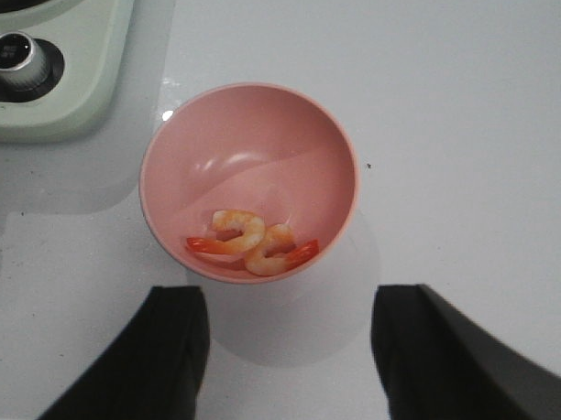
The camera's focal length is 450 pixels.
point (70, 92) further from lens than point (508, 171)
(yes/no)
Answer:
no
point (347, 142) further from lens than point (250, 189)
(yes/no)
Answer:
no
What is the depth value of point (9, 324)? (in cm)
Answer:
about 30.9cm
